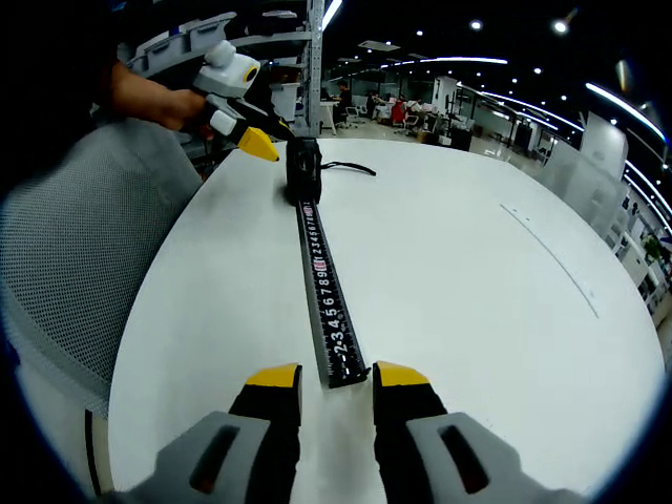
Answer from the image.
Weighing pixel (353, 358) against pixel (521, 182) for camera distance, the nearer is pixel (353, 358).
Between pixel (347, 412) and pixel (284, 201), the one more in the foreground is pixel (347, 412).
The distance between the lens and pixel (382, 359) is 0.142 m.
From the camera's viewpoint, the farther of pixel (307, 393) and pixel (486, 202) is pixel (486, 202).
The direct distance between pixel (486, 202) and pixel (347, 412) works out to 0.421 m.
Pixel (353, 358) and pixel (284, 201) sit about 0.241 m from each other.
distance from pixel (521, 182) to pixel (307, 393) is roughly 0.850 m
